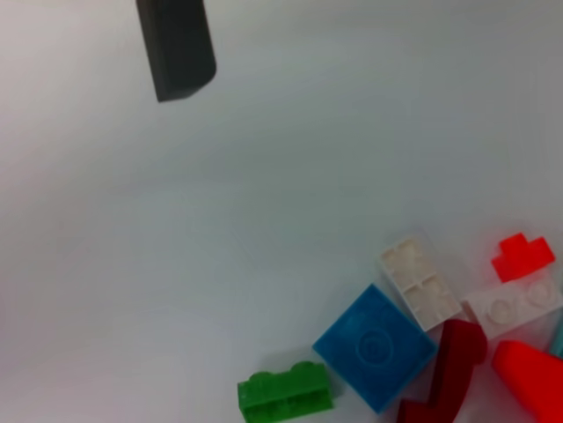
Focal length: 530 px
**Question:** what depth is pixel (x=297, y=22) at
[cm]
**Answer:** about 23.3 cm

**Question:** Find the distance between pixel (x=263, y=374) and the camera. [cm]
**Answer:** about 19.2 cm

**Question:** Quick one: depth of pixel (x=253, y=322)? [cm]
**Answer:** about 20.5 cm

